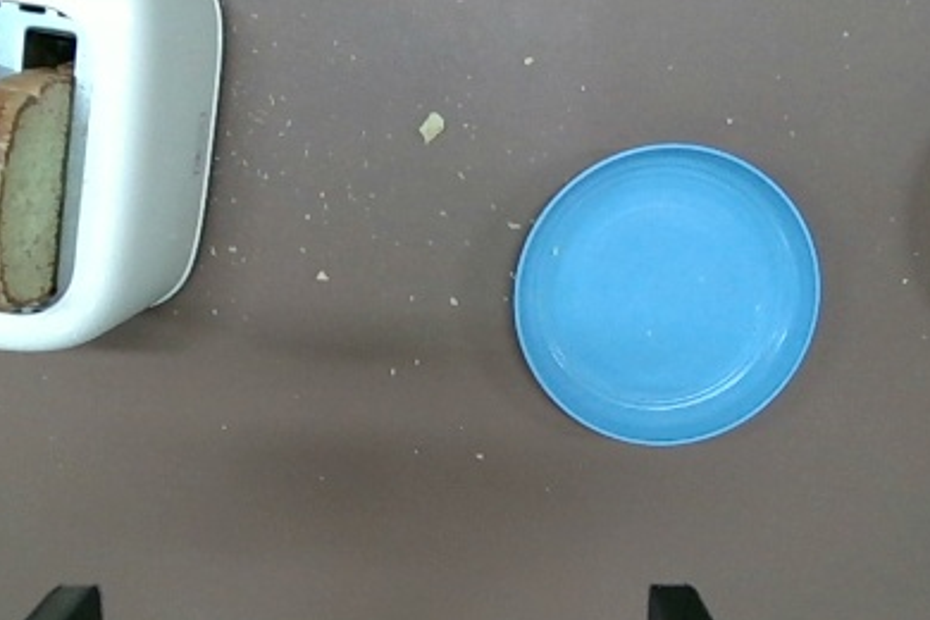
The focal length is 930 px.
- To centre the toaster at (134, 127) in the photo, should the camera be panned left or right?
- left
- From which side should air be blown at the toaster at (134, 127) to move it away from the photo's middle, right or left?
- right
